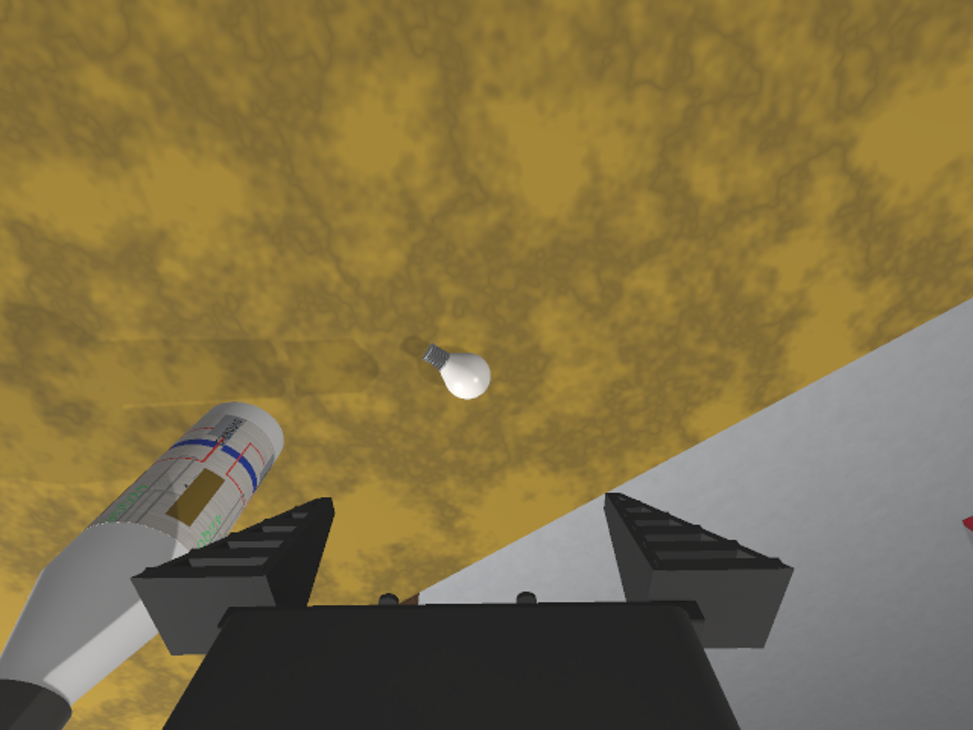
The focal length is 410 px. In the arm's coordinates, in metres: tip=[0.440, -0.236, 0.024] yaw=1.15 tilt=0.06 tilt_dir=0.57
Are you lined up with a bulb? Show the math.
Bulb: at (459, 371)
Where the gripper would land: (467, 384)
Error right in the picture ≈ -0.004 m
Error up in the picture ≈ 0.007 m
Picture right, in the arm's axes = (cos(yaw), sin(yaw)) = (cos(1.15), sin(1.15)) = (0.408, 0.913)
Picture up, in the arm's axes = (-sin(yaw), cos(yaw)) = (-0.913, 0.408)
Move = error right · picture right + error up · picture up = -0.004 · (0.408, 0.913) + 0.007 · (-0.913, 0.408) = (-0.008, -0.001) m
Goal = tip + move = (0.440, -0.236) + (-0.008, -0.001) = (0.432, -0.237) m
Distance to move = √((-0.008)² + (-0.001)²) = 0.008 m
Lined up (within 0.02 m)? 0.008 < 0.02, so yes
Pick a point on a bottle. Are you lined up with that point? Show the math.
Bottle: at (131, 536)
Where the gripper would land: (467, 384)
Error right in the picture ≈ -0.138 m
Error up in the picture ≈ -0.021 m
Picture right, in the arm's axes = (cos(yaw), sin(yaw)) = (cos(1.15), sin(1.15)) = (0.408, 0.913)
Picture up, in the arm's axes = (-sin(yaw), cos(yaw)) = (-0.913, 0.408)
Move = error right · picture right + error up · picture up = -0.138 · (0.408, 0.913) + (-0.021) · (-0.913, 0.408) = (-0.037, -0.135) m
Goal = tip + move = (0.440, -0.236) + (-0.037, -0.135) = (0.403, -0.371) m
Distance to move = √((-0.037)² + (-0.135)²) = 0.140 m
Lined up (within 0.02 m)? 0.140 ≥ 0.02, so no
